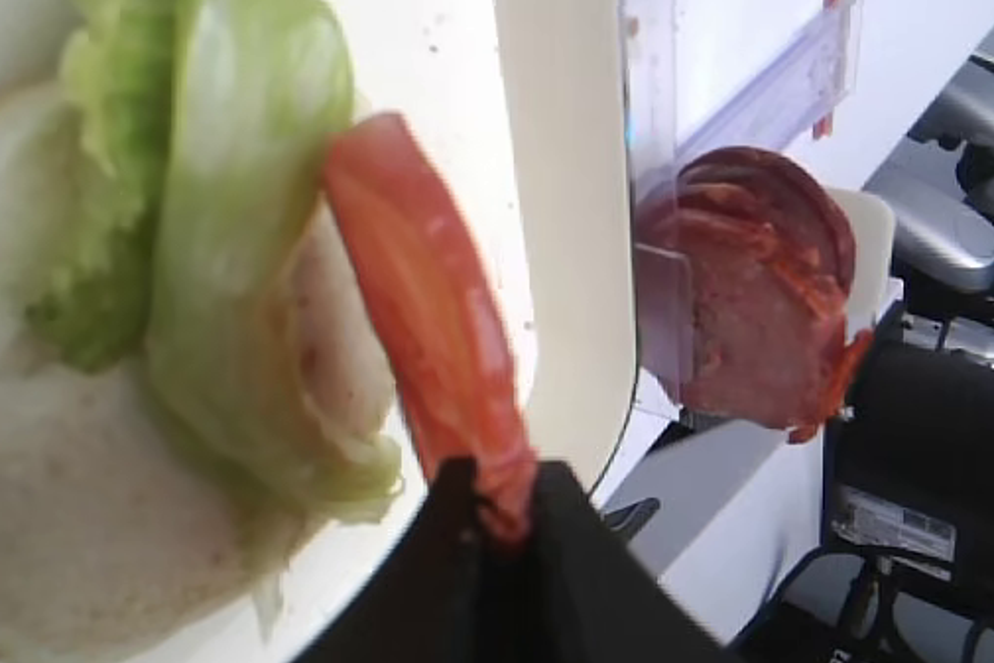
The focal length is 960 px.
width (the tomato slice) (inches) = 0.6
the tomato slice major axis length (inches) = 2.0
